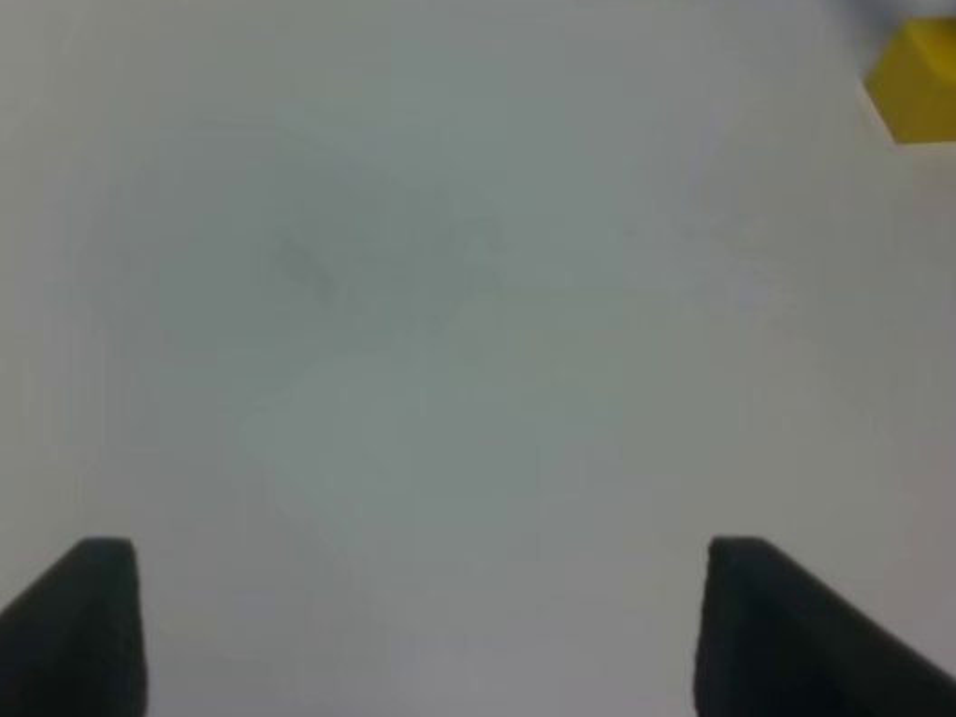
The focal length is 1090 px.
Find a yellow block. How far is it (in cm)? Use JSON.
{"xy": [920, 82], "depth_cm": 46.8}
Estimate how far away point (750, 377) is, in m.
0.409
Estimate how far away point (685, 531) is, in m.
0.370
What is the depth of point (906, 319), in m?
0.433
